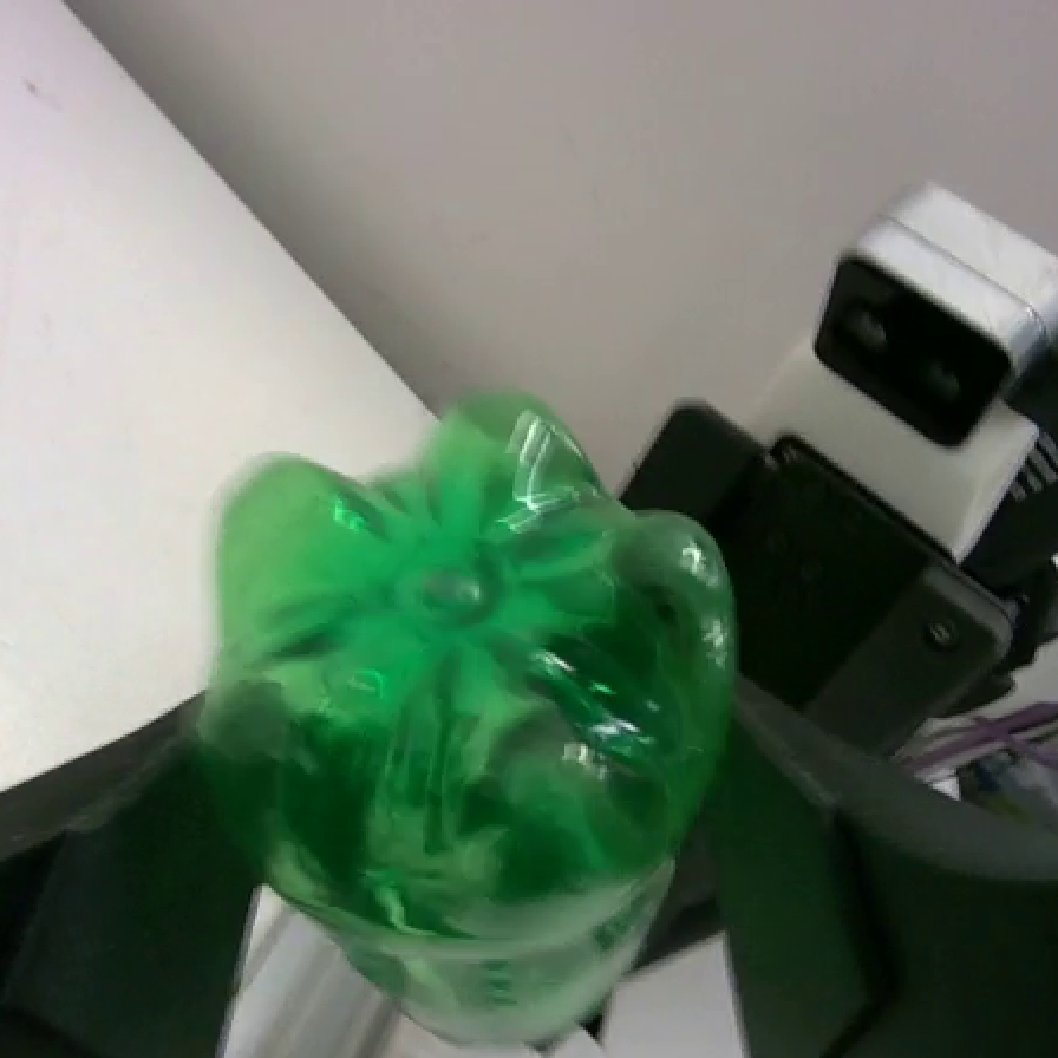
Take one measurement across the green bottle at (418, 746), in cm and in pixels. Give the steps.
Actual size ≈ 6.6 cm
Edges: (295, 905), (611, 498)
Size in the image = √((611 - 295)² + (905 - 498)²) = 515 px
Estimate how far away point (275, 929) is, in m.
0.421
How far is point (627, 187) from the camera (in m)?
0.689
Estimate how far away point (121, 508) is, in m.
0.477
